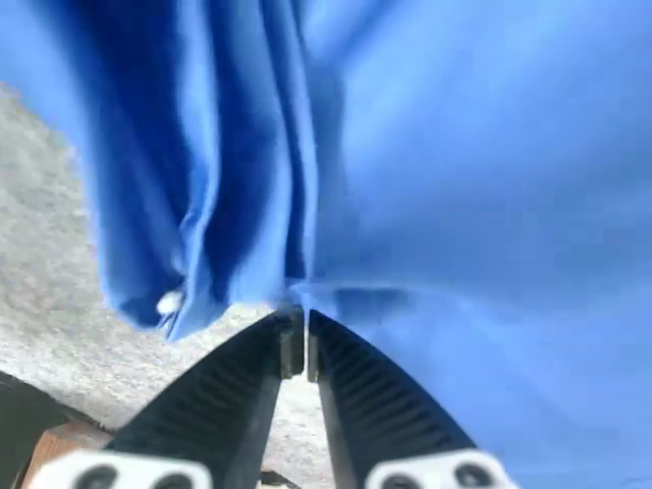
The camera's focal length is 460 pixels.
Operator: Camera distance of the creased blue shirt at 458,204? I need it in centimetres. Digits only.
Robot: 11.4
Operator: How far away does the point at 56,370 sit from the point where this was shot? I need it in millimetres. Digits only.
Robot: 210
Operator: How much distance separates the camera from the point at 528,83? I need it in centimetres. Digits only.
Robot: 9.5
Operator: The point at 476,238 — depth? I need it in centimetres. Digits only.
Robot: 12.0
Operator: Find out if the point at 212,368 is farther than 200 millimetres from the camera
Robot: no
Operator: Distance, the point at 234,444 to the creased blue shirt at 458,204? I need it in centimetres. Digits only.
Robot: 7.4
